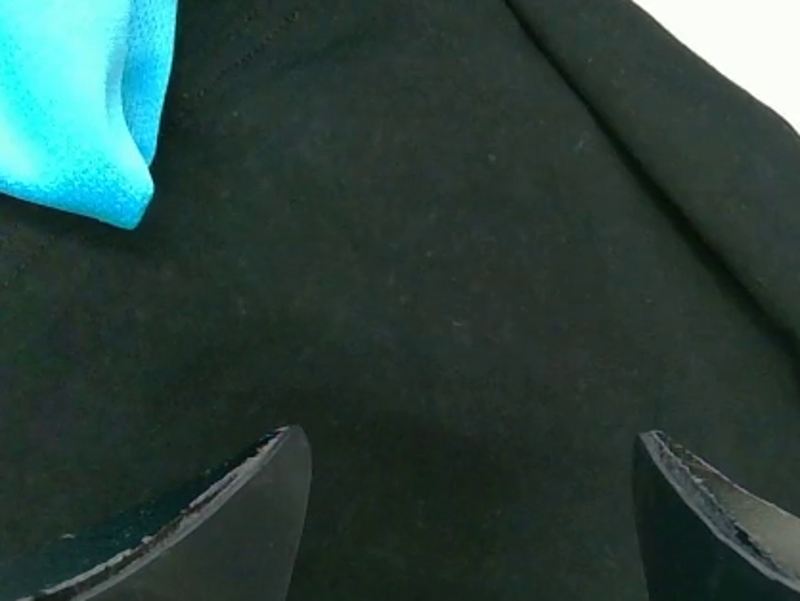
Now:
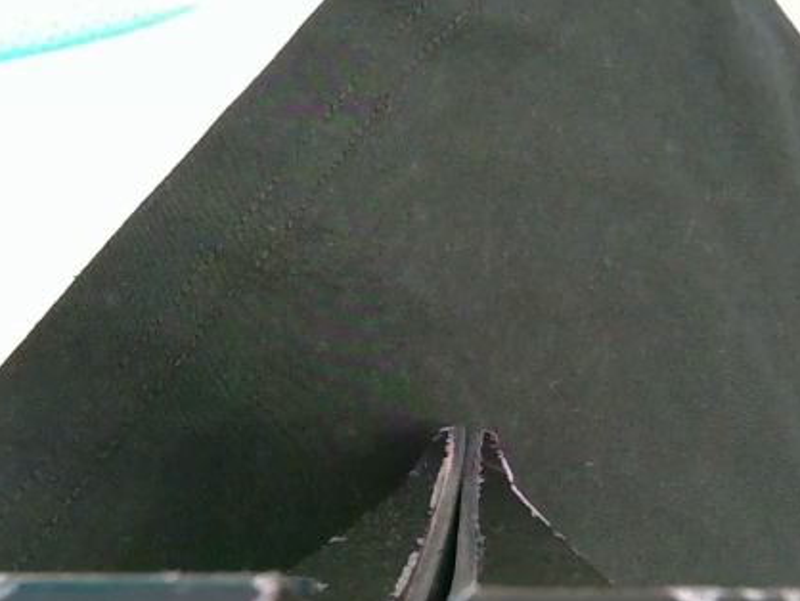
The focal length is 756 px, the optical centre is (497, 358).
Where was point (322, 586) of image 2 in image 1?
on the gripper
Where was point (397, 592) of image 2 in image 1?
on the gripper
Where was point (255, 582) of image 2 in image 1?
on the gripper
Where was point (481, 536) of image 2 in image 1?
on the gripper
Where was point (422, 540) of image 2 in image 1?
on the gripper
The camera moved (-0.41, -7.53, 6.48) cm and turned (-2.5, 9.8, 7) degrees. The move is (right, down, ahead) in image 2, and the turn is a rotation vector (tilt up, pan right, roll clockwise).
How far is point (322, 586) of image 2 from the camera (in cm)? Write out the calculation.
Match in image 1: it moves with the camera, so can't triangulate
Depth by eye ≈ 7.3 cm
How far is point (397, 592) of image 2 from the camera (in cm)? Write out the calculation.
Match in image 1: it moves with the camera, so can't triangulate
Depth by eye ≈ 7.2 cm
